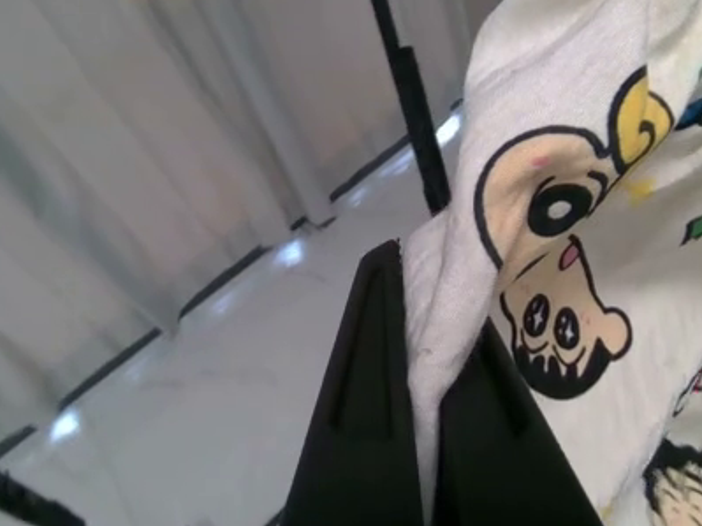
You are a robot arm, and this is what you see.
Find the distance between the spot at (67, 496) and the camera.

Roughly 136 centimeters

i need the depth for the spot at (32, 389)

Roughly 148 centimeters

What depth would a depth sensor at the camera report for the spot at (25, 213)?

Roughly 132 centimeters

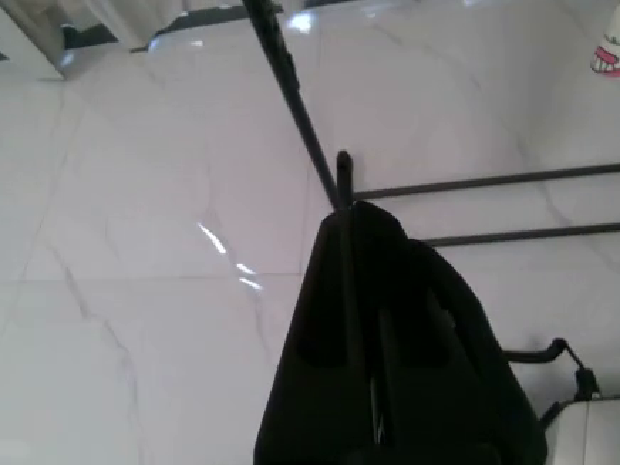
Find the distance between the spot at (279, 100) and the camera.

Roughly 133 centimeters

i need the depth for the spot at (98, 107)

Roughly 151 centimeters

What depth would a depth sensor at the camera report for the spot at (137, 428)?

Roughly 101 centimeters

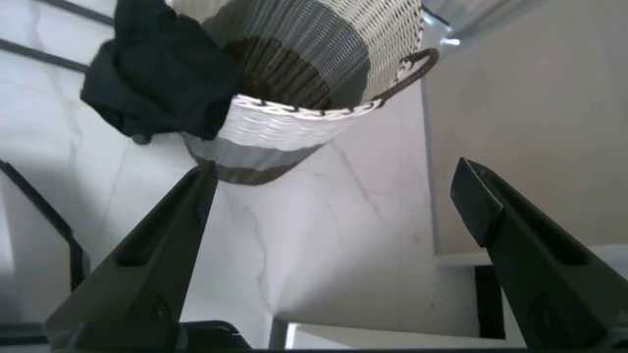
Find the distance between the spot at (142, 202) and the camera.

Roughly 70 centimeters

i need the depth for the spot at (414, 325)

Roughly 98 centimeters

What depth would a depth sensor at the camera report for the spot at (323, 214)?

Roughly 91 centimeters

